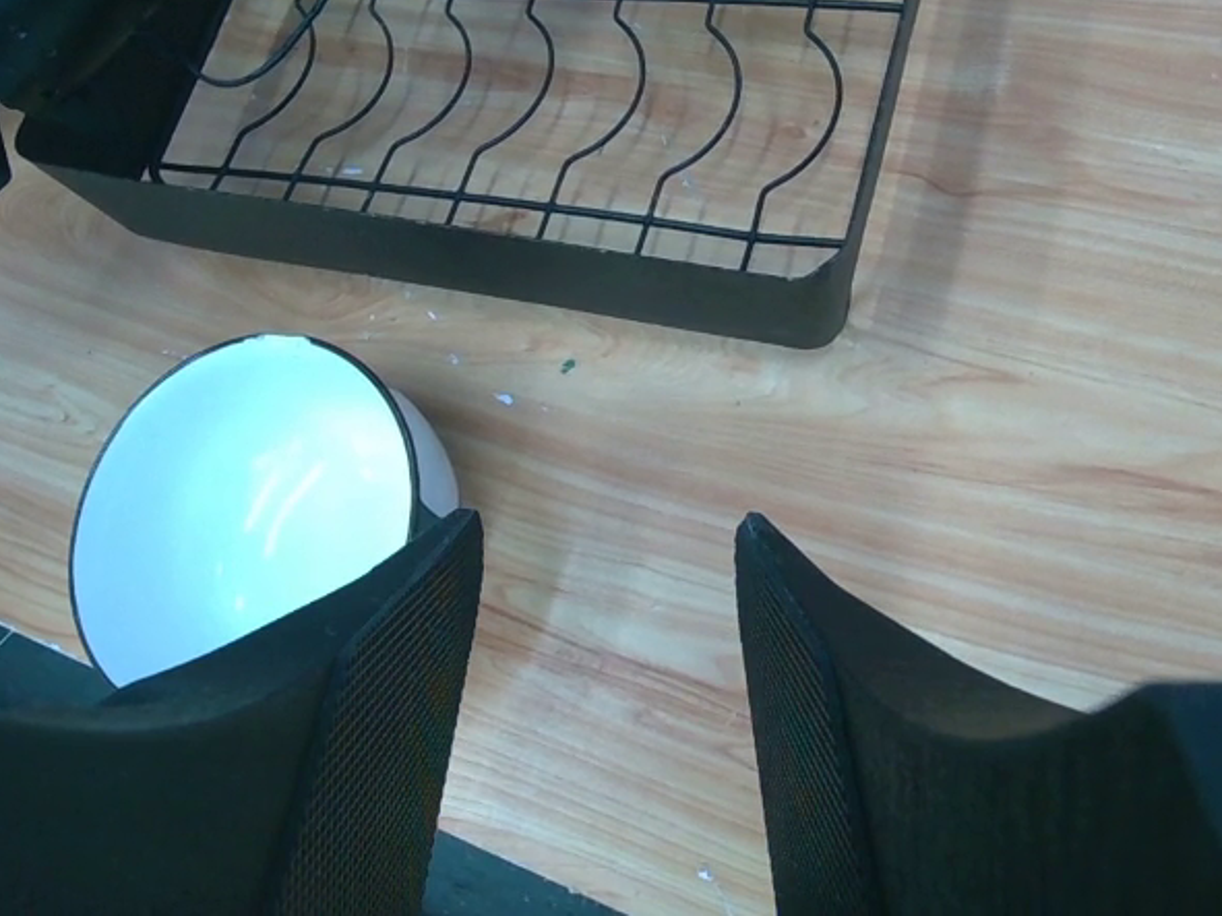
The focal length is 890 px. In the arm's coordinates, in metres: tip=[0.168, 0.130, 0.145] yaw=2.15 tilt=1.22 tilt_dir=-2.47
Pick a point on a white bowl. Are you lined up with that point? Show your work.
White bowl: pixel (273, 476)
Spot straight below the gripper: (727, 622)
Error right in the image ≈ -0.150 m
Error up in the image ≈ 0.048 m
Image right, in the arm's axes = (cos(yaw), sin(yaw)) = (cos(2.15), sin(2.15)) = (-0.547, 0.837)
Image up, in the arm's axes = (-sin(yaw), cos(yaw)) = (-0.837, -0.547)
Move = error right × image right + error up × image up = -0.150 × (-0.547, 0.837) + 0.048 × (-0.837, -0.547) = (0.042, -0.152) m
New position = tip + move = (0.168, 0.130) + (0.042, -0.152) = (0.210, -0.022) m
Distance to move = √(0.042² + (-0.152)²) = 0.158 m
Lined up (within 0.02 m)? 0.158 ≥ 0.02, so no
